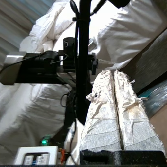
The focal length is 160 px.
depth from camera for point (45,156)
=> 54.2 centimetres
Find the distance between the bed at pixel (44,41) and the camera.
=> 147.0 centimetres
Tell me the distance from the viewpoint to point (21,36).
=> 246.1 centimetres
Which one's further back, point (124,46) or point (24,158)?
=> point (124,46)
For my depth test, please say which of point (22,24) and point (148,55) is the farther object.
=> point (22,24)
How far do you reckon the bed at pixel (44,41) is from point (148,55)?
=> 98.9 centimetres
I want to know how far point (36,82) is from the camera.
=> 70.3 centimetres
